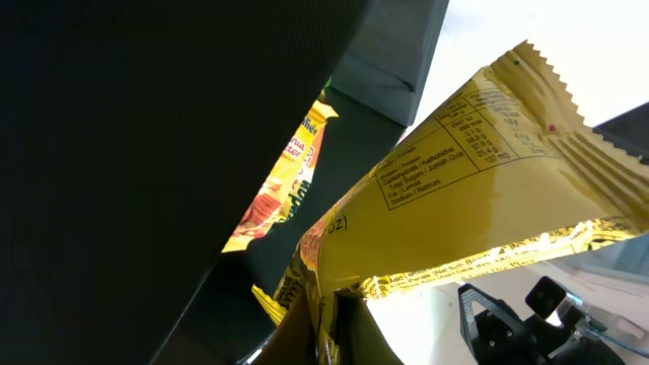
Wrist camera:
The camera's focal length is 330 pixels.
Q: whats closer to the camera the spot at pixel (x=217, y=59) or the spot at pixel (x=277, y=248)
Answer in JSON.
A: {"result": "spot at pixel (x=217, y=59)"}
Q: Farther one, the spot at pixel (x=355, y=23) or the spot at pixel (x=505, y=306)? Answer in JSON.
A: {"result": "spot at pixel (x=505, y=306)"}
Q: does the spot at pixel (x=224, y=176) exceed 1.8 inches in distance from the camera
Answer in JSON.
A: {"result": true}
Q: Of the spot at pixel (x=189, y=260) and the spot at pixel (x=410, y=30), which sits deeper in the scene? Answer in JSON.
A: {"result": "spot at pixel (x=410, y=30)"}
Q: Straight-line distance, the spot at pixel (x=217, y=59) to the spot at pixel (x=277, y=248) in inches? Answer in JSON.
A: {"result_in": 7.9}
